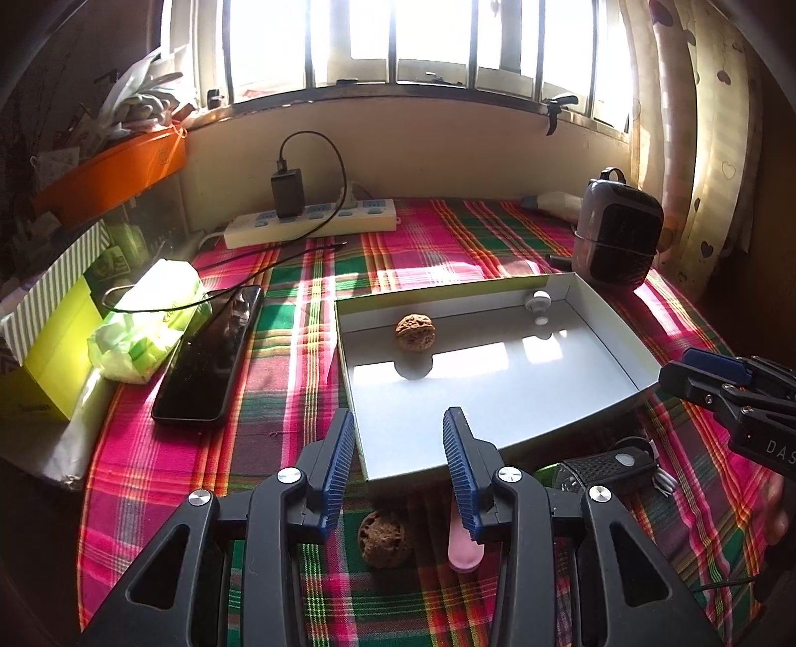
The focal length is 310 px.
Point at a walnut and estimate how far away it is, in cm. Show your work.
Position in the image: (416, 333)
Edges: (395, 333), (435, 333)
Size in the image = 435 - 395 = 40 px
Actual size ≈ 3.0 cm
Depth = focal length * actual size / size in the image = 310 * 3.0 / 40 = 23.2 cm
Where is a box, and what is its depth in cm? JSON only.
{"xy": [523, 380], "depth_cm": 22.4}
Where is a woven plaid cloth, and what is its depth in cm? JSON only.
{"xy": [294, 398], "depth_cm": 21.3}
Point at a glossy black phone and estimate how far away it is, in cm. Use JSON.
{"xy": [194, 396], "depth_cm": 19.8}
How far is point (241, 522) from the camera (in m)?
0.063
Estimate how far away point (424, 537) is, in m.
0.145
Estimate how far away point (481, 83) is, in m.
0.403
